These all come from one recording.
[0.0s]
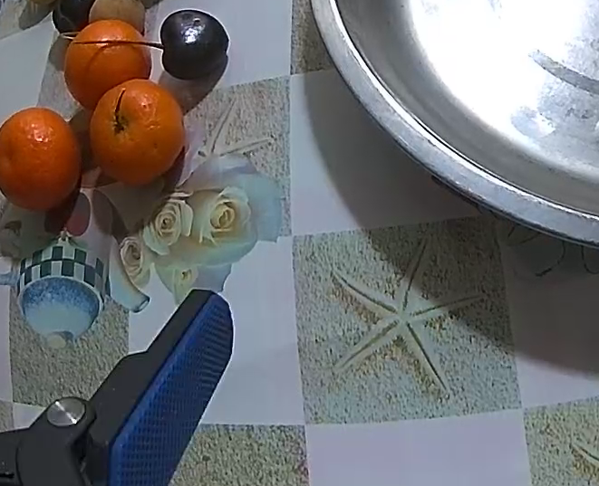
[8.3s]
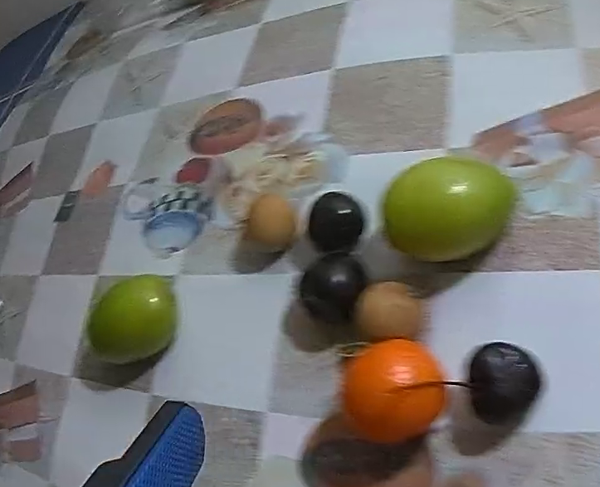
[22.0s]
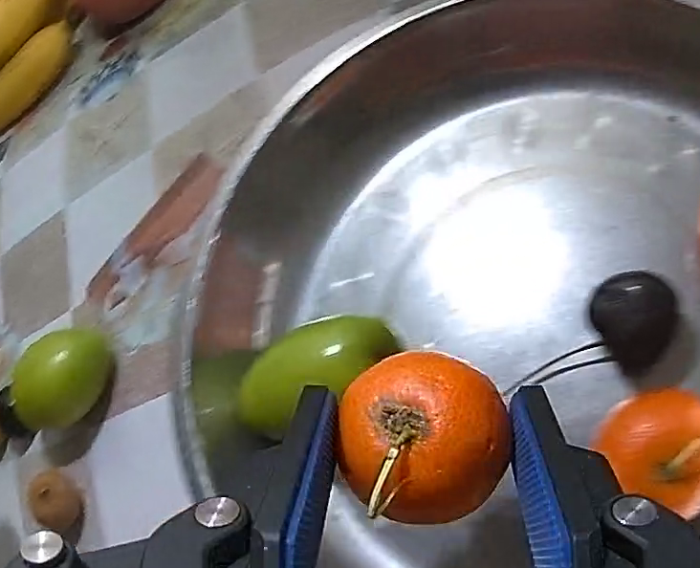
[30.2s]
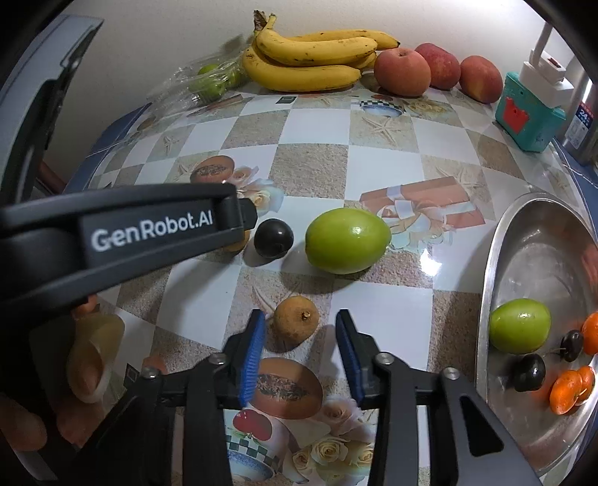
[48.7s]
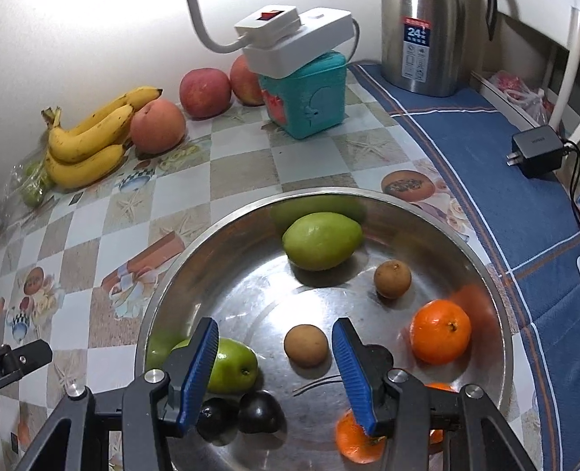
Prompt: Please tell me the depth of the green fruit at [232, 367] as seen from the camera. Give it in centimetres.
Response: 13.5 cm.

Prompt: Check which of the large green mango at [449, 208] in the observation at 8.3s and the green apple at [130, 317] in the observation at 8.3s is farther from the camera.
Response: The green apple.

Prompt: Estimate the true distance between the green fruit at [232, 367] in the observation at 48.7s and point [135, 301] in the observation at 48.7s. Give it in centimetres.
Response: 12.0 cm.

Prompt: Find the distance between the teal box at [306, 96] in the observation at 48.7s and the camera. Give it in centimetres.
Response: 23.9 cm.

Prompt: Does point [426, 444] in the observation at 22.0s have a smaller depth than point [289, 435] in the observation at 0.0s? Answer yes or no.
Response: Yes.

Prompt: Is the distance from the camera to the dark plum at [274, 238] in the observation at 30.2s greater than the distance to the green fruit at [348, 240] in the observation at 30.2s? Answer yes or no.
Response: Yes.

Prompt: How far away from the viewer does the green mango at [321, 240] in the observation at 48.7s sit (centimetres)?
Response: 17.4 cm.

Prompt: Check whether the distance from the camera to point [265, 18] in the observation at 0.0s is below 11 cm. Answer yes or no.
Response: No.

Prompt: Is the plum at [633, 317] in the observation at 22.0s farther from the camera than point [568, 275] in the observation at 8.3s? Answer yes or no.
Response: No.

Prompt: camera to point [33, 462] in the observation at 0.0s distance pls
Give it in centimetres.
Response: 7.3 cm.

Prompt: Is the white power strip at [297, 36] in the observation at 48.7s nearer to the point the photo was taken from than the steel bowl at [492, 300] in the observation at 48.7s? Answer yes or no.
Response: No.

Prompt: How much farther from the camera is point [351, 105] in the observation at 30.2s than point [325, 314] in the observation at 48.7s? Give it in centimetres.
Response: 3.3 cm.

